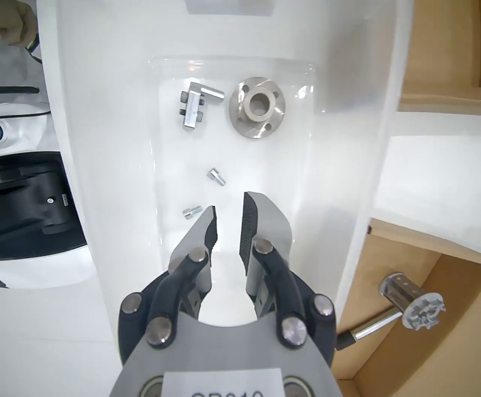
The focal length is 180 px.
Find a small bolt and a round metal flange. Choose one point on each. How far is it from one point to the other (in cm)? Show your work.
Small bolt: pixel (212, 174), depth ≈ 20.9 cm
Round metal flange: pixel (257, 102), depth ≈ 18.3 cm
Gap across the image ≈ 8.6 cm
Depth gap = 20.9 - 18.3 = 2.6 cm
Total distance = sqrt(gap across the image^2 + depth gap^2) = sqrt(8.6^2 + 2.6^2) = 9.0 cm
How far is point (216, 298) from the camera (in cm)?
26.4
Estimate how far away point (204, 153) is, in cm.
20.4
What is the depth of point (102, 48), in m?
0.168
